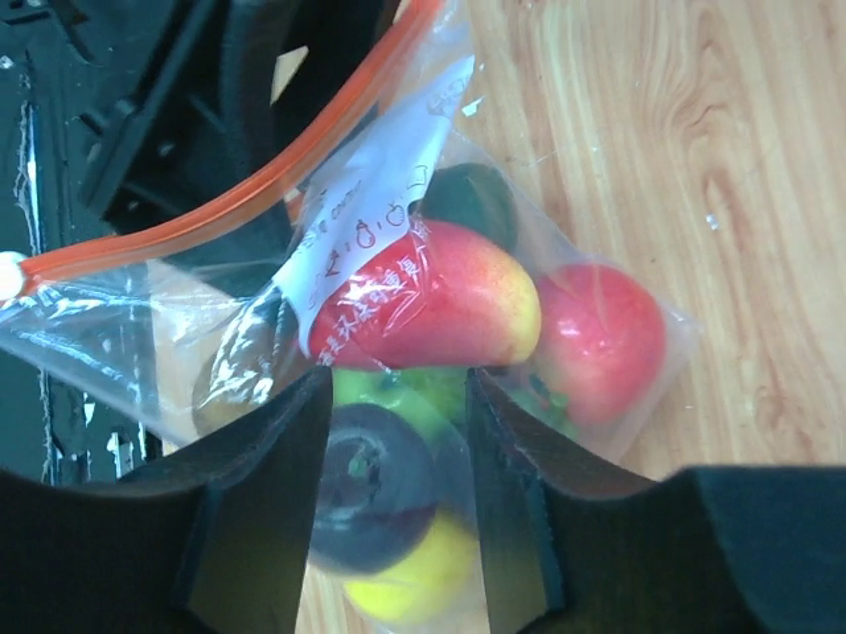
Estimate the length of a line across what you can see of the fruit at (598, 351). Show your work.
Real size ~ 7.4 cm
Edge pixels: (592, 424), (606, 266)
Size in the image = sqrt((606 - 592)**2 + (424 - 266)**2) = 159 px
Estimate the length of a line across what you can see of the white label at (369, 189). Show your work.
Real size ~ 3.3 cm
Edge pixels: (331, 159), (409, 221)
Size in the image = sqrt((409 - 331)**2 + (221 - 159)**2) = 100 px
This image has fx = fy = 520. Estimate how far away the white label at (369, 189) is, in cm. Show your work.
Depth = focal length * real size / size in the image = 520 * 3.3 / 100 = 17.2 cm
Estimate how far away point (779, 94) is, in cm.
30.4
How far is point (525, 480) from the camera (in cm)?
7.2
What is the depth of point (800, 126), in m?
0.30
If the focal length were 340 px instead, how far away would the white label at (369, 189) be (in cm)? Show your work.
Depth = focal length * real size / size in the image = 340 * 3.3 / 100 = 11.2 cm
